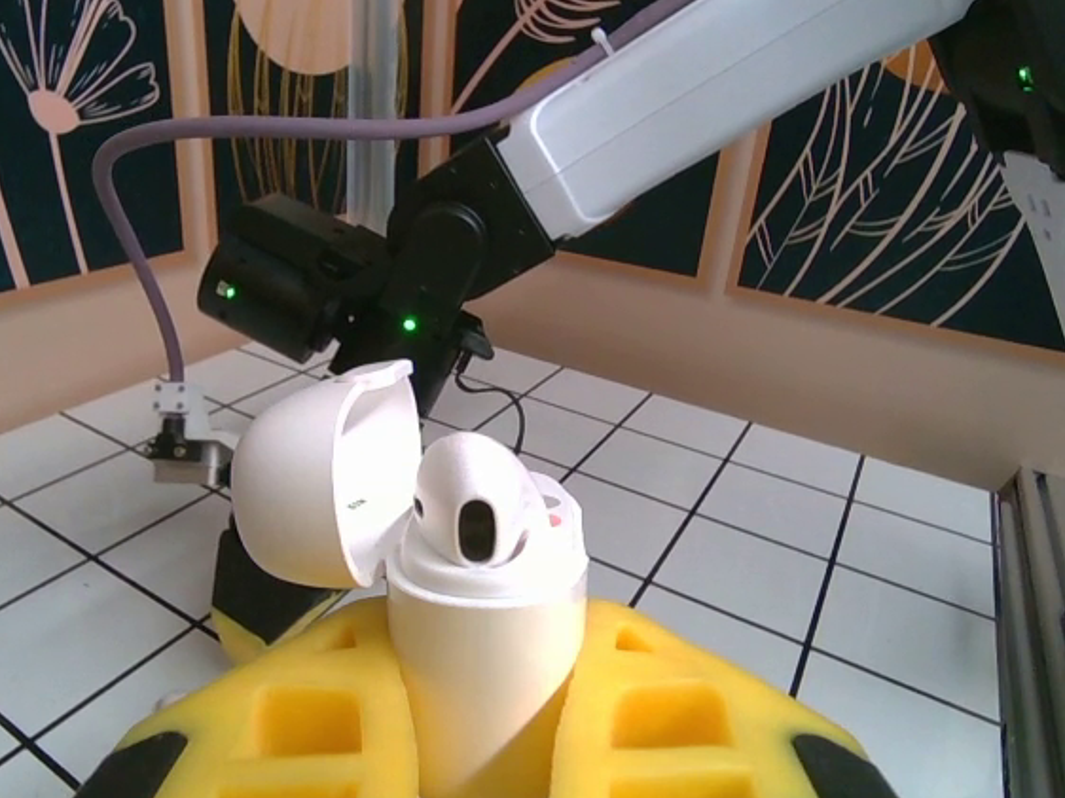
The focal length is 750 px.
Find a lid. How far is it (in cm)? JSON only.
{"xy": [324, 465], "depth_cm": 7.1}
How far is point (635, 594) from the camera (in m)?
0.481
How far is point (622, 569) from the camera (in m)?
0.502
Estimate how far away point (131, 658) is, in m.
0.405
